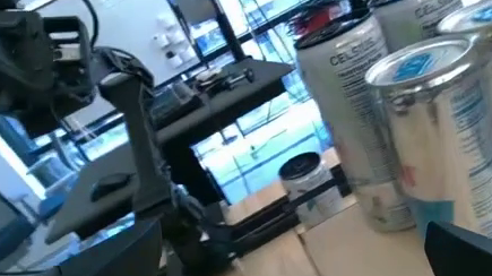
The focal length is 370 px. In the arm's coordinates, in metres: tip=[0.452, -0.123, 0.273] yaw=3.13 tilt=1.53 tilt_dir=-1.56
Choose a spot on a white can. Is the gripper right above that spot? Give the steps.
White can: pixel (304, 172)
Where the gripper would land: below the image
Gap right in the image ≈ -0.018 m
Gap up in the image ≈ 0.289 m
Image right, in the arm's axes = (cos(yaw), sin(yaw)) = (cos(3.13), sin(3.13)) = (-1.000, 0.012)
Image up, in the arm's axes = (-sin(yaw), cos(yaw)) = (-0.012, -1.000)
Move = gap right × image right + gap up × image up = -0.018 × (-1.000, 0.012) + 0.289 × (-0.012, -1.000) = (0.015, -0.289) m
Goal = tip + move = (0.452, -0.123) + (0.015, -0.289) = (0.467, -0.412) m
Distance to move = √(0.015² + (-0.289)²) = 0.289 m
Lined up (within 0.02 m)? 0.289 ≥ 0.02, so no
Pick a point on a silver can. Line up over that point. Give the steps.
Silver can: pixel (343, 48)
Where the gripper would land: below the image
Gap right in the image ≈ 0.047 m
Gap up in the image ≈ 0.134 m
Image right, in the arm's axes = (cos(yaw), sin(yaw)) = (cos(3.13), sin(3.13)) = (-1.000, 0.012)
Image up, in the arm's axes = (-sin(yaw), cos(yaw)) = (-0.012, -1.000)
Move = gap right × image right + gap up × image up = 0.047 × (-1.000, 0.012) + 0.134 × (-0.012, -1.000) = (-0.049, -0.133) m
Goal = tip + move = (0.452, -0.123) + (-0.049, -0.133) = (0.403, -0.256) m
Distance to move = √((-0.049)² + (-0.133)²) = 0.142 m
Lined up already (within 0.02 m)? 0.142 ≥ 0.02, so no
